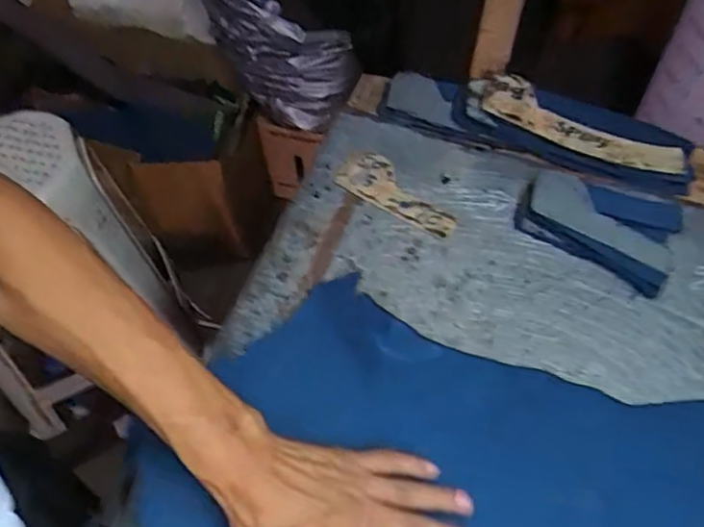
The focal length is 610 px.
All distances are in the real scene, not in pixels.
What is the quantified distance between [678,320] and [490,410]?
20.2cm

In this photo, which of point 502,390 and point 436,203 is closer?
point 502,390

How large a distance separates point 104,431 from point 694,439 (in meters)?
1.29

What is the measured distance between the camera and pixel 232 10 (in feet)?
4.41

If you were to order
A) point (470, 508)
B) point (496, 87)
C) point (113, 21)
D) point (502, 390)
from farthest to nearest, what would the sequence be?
point (113, 21) > point (496, 87) > point (502, 390) > point (470, 508)

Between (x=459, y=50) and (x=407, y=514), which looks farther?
(x=459, y=50)

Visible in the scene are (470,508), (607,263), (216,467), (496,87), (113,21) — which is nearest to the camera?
(216,467)

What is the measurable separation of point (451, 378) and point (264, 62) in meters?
1.17

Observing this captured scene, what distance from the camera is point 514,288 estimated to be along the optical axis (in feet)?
1.80

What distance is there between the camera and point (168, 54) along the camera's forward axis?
175.1cm

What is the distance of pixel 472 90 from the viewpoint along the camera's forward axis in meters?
0.65

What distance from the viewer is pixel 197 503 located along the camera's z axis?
0.42 m

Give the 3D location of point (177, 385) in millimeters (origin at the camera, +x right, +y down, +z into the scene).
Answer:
(-109, 76, 379)

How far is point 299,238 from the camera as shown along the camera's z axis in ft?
1.87

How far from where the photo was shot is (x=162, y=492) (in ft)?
1.39

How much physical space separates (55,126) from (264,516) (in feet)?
3.27

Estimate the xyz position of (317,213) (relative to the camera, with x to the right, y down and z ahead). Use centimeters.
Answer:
(-3.3, -4.9, 58.8)

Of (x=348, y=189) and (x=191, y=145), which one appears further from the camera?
(x=191, y=145)

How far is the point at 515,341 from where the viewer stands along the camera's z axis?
0.52 metres

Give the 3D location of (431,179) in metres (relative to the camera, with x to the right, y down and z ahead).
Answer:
(0.080, -0.085, 0.617)

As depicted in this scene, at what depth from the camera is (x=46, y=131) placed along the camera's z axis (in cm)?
113.4

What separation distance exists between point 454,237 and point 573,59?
3.176 ft

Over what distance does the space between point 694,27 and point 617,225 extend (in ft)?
1.59
